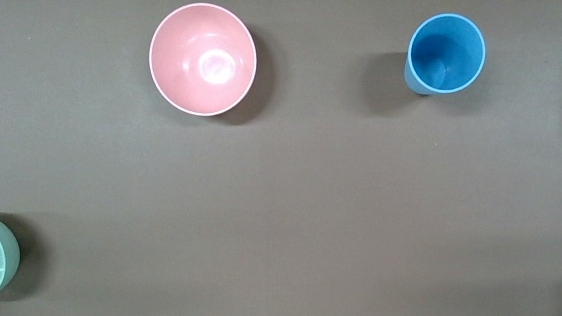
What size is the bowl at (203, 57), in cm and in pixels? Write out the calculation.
True size ≈ 13.6 cm
Opposite edges: (203, 3), (203, 115)
Size in pixels = 115 − 3 = 112 px
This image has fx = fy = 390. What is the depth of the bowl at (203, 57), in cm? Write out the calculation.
Depth = focal length × true size ÷ size in pixels = 390 × 13.6 ÷ 112 = 47.4 cm
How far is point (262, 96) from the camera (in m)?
0.53
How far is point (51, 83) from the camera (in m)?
0.54
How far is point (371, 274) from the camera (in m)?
0.56
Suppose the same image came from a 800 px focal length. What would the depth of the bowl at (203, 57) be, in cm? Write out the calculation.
Depth = focal length × true size ÷ size in pixels = 800 × 13.6 ÷ 112 = 97.1 cm
